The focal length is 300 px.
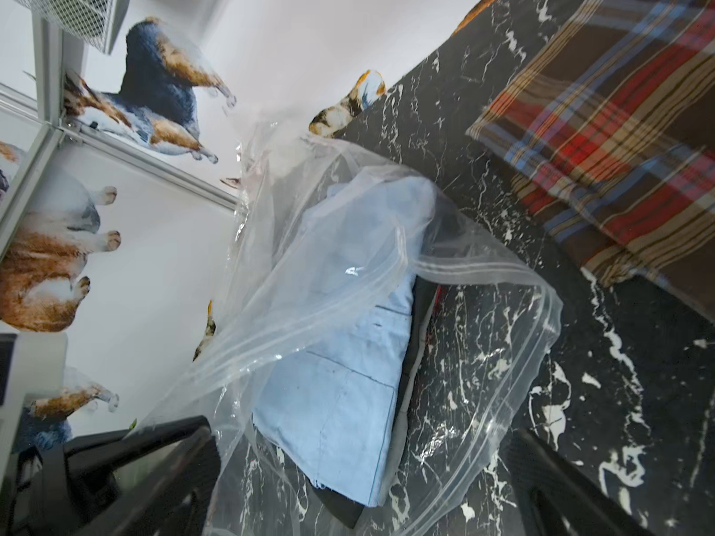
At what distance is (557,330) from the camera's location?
0.731 feet

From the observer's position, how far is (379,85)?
1.732ft

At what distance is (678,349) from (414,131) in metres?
0.353

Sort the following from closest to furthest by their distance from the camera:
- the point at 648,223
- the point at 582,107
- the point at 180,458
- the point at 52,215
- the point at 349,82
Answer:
1. the point at 180,458
2. the point at 648,223
3. the point at 582,107
4. the point at 349,82
5. the point at 52,215

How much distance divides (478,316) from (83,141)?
2.869 ft

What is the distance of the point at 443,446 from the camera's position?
0.864 feet

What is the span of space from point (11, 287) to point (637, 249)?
0.912 meters

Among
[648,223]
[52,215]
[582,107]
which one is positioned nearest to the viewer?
[648,223]

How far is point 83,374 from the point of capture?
2.010ft

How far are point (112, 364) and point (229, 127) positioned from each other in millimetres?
530

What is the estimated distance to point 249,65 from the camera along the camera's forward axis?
1.695ft

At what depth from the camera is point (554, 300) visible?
230mm

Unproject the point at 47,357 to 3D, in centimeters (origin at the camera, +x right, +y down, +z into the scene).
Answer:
(-16.6, 4.5, 16.4)

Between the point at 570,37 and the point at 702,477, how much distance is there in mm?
330

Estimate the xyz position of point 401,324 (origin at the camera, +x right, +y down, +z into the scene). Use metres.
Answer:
(0.038, 0.046, 0.259)

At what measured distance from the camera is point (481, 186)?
12.27 inches

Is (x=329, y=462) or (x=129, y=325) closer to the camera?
(x=329, y=462)

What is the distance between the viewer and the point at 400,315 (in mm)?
262

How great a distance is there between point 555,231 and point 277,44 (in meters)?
0.483

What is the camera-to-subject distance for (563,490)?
6.7cm

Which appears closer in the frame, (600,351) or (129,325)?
(600,351)

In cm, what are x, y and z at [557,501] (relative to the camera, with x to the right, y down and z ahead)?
(4.8, 5.2, 6.9)

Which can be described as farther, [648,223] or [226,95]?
[226,95]
